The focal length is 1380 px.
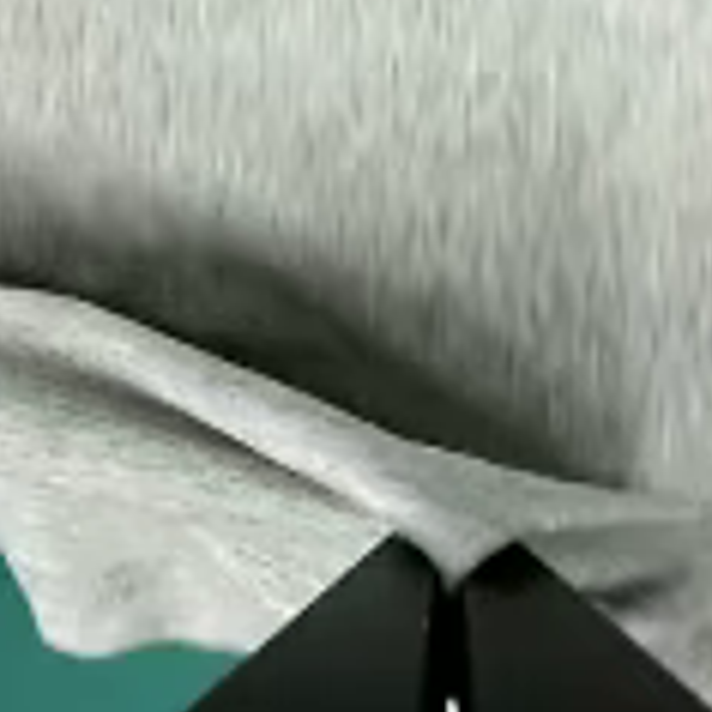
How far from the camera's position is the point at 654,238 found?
0.236 metres

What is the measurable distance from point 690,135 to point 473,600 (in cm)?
12.0

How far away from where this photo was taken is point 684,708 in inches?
4.54

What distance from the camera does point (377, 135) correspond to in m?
0.243

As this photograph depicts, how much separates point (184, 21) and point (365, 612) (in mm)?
146

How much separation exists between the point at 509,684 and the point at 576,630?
1.2 centimetres

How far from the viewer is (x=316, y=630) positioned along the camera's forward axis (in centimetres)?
13.2

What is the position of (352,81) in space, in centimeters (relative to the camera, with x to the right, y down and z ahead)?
(-0.1, -4.8, 24.3)

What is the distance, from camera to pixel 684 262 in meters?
0.235

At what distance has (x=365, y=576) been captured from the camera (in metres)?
0.147

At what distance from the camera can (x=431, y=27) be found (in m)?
0.239

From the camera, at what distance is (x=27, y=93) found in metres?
0.256

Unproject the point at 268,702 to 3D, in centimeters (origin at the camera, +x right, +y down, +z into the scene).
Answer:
(-0.7, 2.9, 11.4)

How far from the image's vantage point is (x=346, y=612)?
137 millimetres

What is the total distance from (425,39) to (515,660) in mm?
141

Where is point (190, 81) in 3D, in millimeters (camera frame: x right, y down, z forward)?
(-30, -49, 249)
